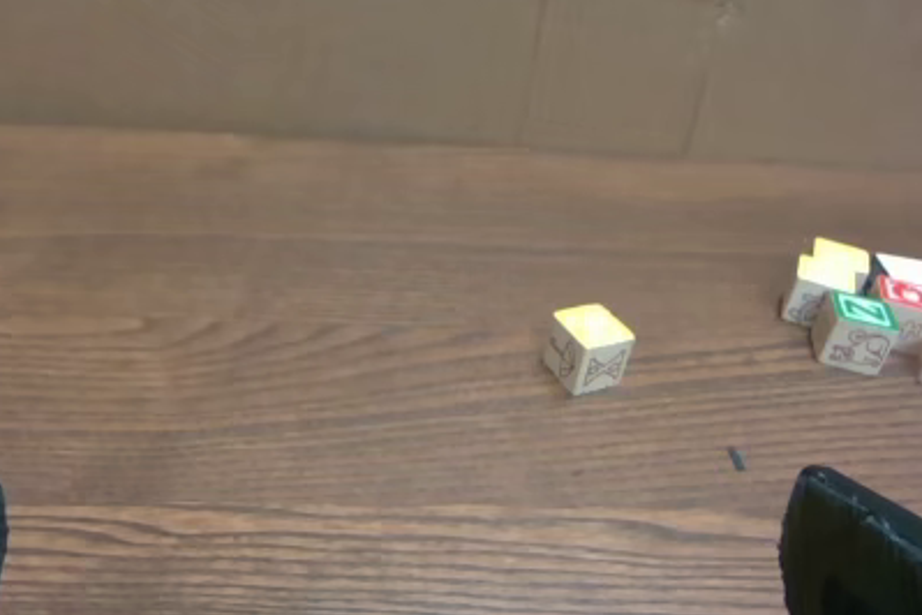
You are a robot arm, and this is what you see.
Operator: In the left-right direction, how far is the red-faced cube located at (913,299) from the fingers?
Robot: right by 29.3 centimetres
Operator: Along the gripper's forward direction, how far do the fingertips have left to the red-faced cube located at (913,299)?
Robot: about 28.7 centimetres
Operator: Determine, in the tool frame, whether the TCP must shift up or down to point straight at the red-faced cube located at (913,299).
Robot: down
